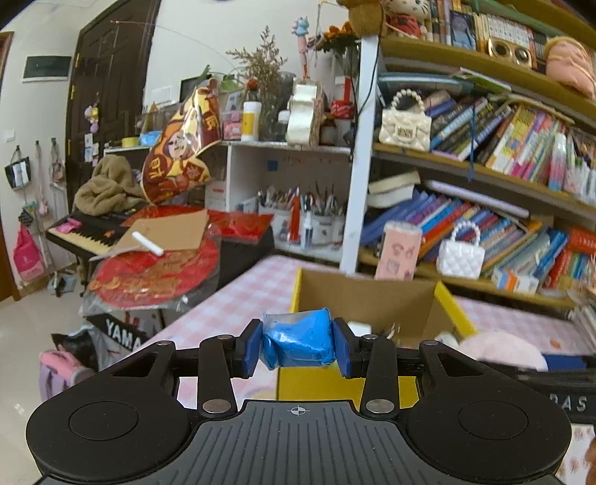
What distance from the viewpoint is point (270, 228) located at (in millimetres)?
788

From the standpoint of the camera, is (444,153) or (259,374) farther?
(444,153)

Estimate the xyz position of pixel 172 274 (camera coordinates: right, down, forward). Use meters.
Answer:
(-0.279, 0.041, 0.566)

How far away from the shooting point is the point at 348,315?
0.450m

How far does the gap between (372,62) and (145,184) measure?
2.474 ft

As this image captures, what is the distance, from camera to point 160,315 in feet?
1.641

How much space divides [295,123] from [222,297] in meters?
0.410

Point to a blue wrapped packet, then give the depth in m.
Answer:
(298, 341), 0.127 m

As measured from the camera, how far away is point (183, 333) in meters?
0.421

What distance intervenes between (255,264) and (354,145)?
0.388 m

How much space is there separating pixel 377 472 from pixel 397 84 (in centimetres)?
72.3

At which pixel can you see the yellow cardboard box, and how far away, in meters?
(445, 302), 0.385 meters

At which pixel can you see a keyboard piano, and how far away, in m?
(85, 235), 0.742 m

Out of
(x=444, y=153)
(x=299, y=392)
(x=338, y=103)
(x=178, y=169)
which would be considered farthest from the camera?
(x=178, y=169)

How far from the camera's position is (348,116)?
698 millimetres

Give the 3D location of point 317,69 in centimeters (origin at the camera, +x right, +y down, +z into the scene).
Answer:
(5.7, -60.3, 75.6)

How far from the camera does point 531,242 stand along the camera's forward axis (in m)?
0.579

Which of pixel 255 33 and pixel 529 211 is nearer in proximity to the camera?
pixel 529 211

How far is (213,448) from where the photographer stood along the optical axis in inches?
1.78

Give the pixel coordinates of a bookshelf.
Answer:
(484, 171)

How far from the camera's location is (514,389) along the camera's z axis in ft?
0.176
